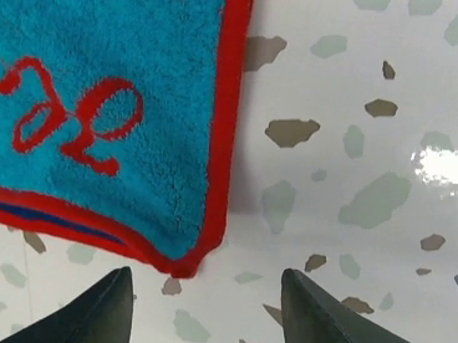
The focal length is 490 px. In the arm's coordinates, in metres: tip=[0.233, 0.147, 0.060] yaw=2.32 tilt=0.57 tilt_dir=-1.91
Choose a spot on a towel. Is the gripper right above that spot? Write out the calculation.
Towel: at (30, 72)
Spot straight below the gripper: (245, 219)
Offset right in the image ≈ -0.084 m
Offset up in the image ≈ 0.056 m
Image right, in the arm's axes = (cos(yaw), sin(yaw)) = (cos(2.32), sin(2.32)) = (-0.681, 0.732)
Image up, in the arm's axes = (-sin(yaw), cos(yaw)) = (-0.732, -0.681)
Move = offset right · image right + offset up · image up = -0.084 · (-0.681, 0.732) + 0.056 · (-0.732, -0.681) = (0.016, -0.100) m
New position = tip + move = (0.233, 0.147) + (0.016, -0.100) = (0.249, 0.047) m
Length of the move = √(0.016² + (-0.100)²) = 0.101 m
Lined up (within 0.02 m)? 0.101 ≥ 0.02, so no
